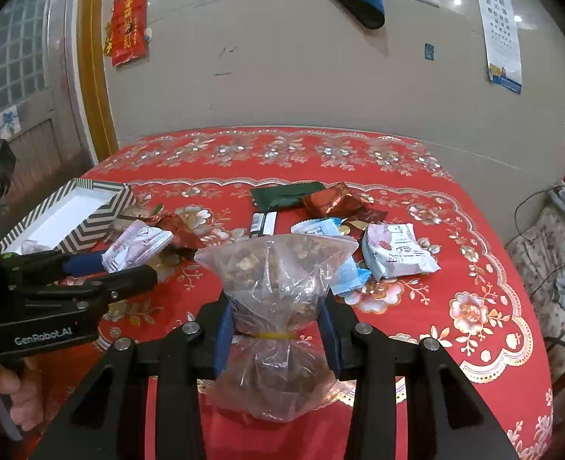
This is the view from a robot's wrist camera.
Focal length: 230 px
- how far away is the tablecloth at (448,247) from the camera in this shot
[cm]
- 21 centimeters
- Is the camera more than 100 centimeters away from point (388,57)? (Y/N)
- N
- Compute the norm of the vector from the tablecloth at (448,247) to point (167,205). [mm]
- 353 millimeters
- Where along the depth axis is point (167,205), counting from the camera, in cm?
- 28 centimeters
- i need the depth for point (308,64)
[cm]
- 48 centimeters
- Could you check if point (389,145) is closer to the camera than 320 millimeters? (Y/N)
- N
